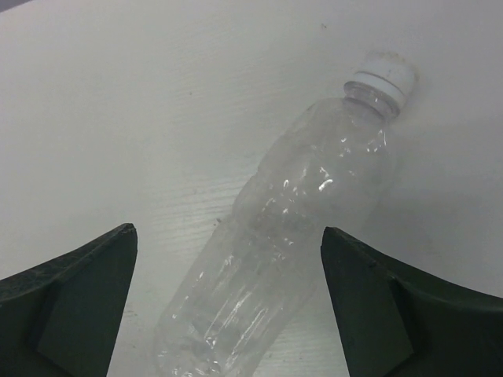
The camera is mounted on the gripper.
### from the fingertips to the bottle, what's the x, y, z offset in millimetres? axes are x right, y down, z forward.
(56, -22, 65)

